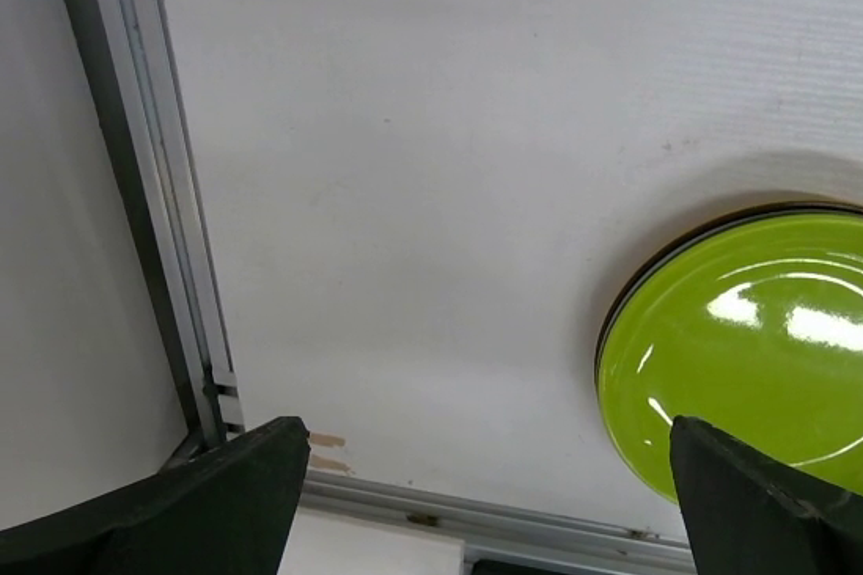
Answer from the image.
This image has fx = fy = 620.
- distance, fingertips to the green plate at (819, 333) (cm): 17.3
